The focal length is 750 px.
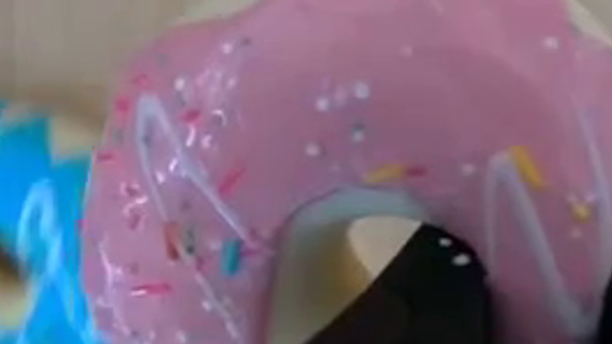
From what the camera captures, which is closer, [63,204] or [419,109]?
[419,109]

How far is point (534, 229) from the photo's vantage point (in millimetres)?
76

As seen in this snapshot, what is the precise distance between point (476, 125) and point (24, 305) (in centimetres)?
15.5

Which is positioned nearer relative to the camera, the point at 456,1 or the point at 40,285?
the point at 456,1

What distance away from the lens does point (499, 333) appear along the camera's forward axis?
0.079 meters

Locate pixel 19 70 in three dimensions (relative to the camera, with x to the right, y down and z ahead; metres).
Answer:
(-0.072, -0.027, 0.207)

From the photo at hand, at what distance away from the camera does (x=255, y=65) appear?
8.6 centimetres

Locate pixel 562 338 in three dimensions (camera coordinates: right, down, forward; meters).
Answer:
(0.027, 0.017, 0.077)

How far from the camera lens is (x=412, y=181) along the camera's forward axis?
0.081 meters

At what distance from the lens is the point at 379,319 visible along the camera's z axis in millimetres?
67

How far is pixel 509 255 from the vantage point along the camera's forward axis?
3.03 inches

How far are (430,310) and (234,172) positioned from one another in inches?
1.24

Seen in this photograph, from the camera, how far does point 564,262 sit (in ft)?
0.247

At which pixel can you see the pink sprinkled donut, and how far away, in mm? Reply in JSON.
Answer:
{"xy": [377, 116], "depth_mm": 80}

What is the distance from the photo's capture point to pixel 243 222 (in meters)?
0.091
